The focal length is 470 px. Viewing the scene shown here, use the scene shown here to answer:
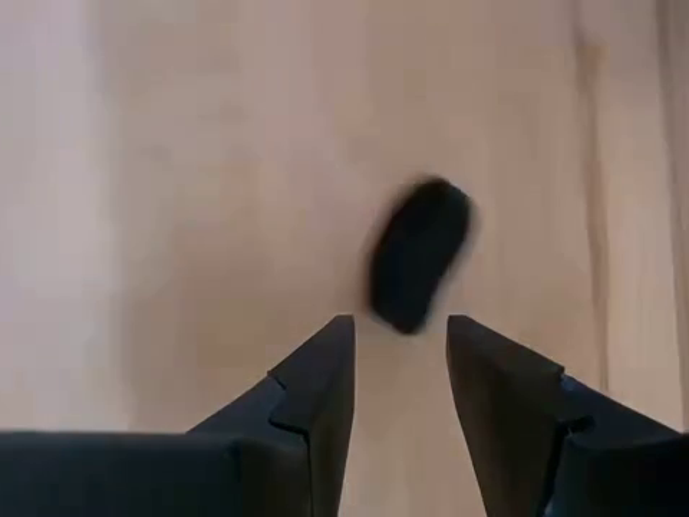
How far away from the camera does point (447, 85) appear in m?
0.183

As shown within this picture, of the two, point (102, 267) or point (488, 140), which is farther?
point (488, 140)

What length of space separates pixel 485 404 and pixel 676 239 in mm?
189

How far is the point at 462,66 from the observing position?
0.607 ft

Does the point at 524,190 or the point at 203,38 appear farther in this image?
the point at 524,190

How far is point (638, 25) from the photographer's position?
20.9 cm

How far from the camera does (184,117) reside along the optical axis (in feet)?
0.516

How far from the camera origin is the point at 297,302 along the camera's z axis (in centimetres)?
16.7

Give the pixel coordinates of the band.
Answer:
(418,254)

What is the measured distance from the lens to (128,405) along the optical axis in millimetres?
152

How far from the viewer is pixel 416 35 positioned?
0.590 ft

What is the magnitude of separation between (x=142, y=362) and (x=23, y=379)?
0.111 ft

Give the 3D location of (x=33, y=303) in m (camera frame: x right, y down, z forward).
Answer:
(-0.096, 0.014, 0.145)

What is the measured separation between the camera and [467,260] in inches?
7.28

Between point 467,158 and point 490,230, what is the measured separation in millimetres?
30

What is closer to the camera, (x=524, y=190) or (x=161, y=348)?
(x=161, y=348)

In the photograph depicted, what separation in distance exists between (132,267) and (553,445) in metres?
0.135

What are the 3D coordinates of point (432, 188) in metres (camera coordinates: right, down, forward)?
(0.033, -0.026, 0.171)
